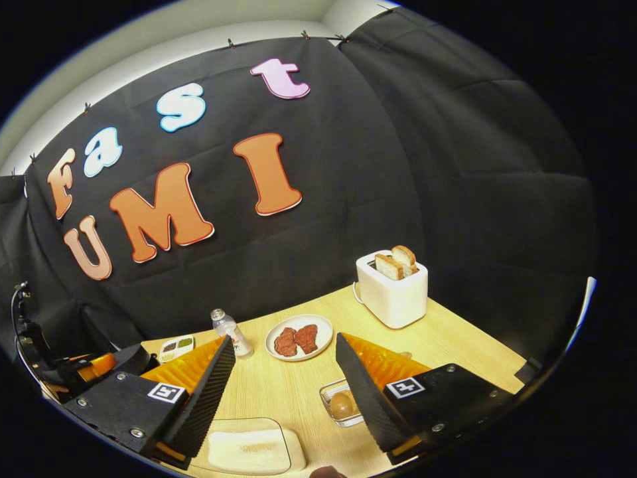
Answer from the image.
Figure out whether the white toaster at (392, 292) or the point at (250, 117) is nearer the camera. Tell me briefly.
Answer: The white toaster at (392, 292) is closest.
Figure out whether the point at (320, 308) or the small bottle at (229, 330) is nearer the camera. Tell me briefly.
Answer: The small bottle at (229, 330) is closest.
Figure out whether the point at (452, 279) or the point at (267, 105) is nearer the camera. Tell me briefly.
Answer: The point at (267, 105) is closest.
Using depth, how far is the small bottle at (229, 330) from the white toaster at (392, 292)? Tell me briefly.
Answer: 408 millimeters or so.
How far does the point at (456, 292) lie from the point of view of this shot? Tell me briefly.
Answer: The camera is 719 millimeters from the point at (456, 292).
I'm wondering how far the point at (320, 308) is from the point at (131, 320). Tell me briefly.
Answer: Roughly 846 millimeters.
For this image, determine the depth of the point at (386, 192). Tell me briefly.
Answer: I'd say 783 millimeters.
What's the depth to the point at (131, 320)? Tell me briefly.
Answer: Somewhere near 611 millimeters.
